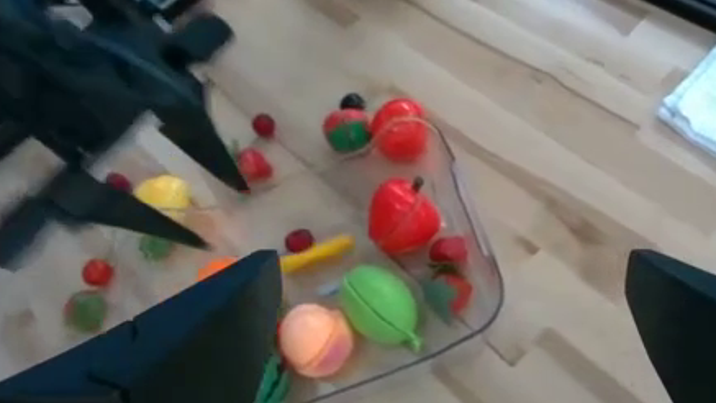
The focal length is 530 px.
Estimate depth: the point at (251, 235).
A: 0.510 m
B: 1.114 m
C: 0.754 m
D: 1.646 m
A
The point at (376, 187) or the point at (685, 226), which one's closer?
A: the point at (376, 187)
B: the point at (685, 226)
B
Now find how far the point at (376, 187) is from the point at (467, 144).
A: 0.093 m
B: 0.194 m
A
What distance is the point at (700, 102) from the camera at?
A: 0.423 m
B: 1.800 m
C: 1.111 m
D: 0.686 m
A
